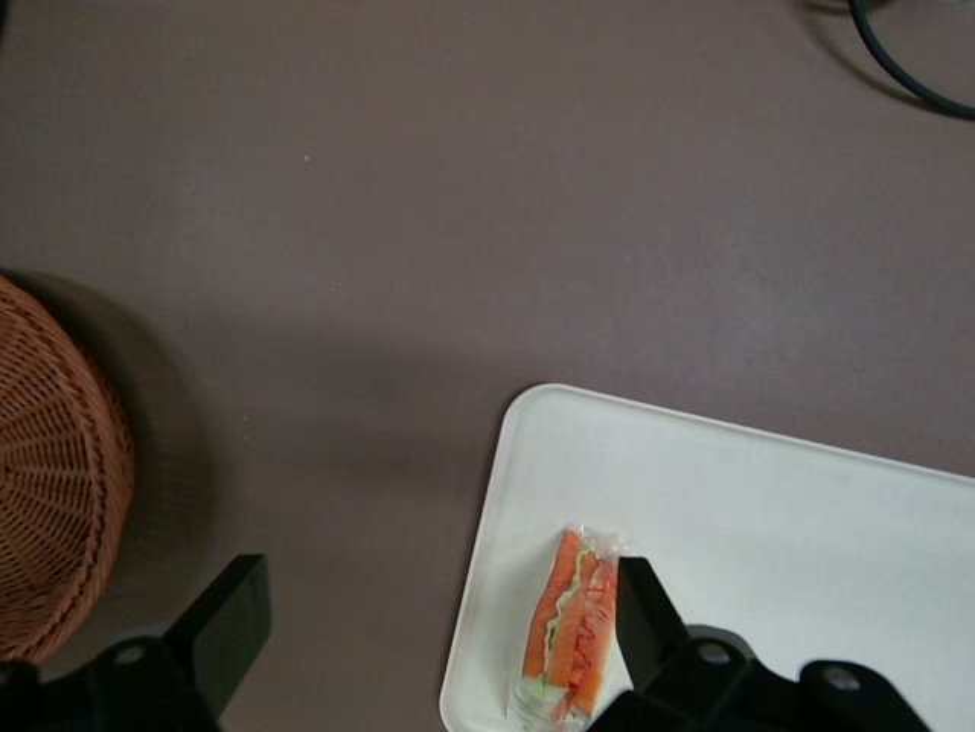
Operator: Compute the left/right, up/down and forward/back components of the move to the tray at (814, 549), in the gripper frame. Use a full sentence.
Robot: The fingertips will meet the tray at (814, 549) after a gripper-frame move of 0.230 metres right, 0.103 metres down and 0.215 metres forward.
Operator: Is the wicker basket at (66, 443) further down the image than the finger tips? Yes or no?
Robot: No.
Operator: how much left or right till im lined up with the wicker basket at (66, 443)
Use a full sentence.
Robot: Centering the tool tip on the wicker basket calls for a sideways translation of 0.279 metres left.
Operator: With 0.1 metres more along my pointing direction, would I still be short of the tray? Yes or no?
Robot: Yes
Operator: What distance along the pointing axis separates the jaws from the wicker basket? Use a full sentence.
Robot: Looking down the gripper's axis, the fingertips are behind the wicker basket by 0.240 metres.
